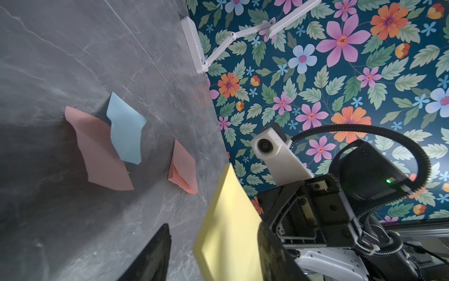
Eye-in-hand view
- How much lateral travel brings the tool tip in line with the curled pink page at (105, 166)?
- The sideways correction needed to align the end effector with the curled pink page at (105, 166) is 11.0 cm left.
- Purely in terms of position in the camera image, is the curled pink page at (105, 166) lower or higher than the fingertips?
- In the camera image, the curled pink page at (105, 166) appears higher than the fingertips.
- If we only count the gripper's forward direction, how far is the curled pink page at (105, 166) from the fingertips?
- Along the tool axis, the curled pink page at (105, 166) sits beyond the tool tip by 6.5 cm.
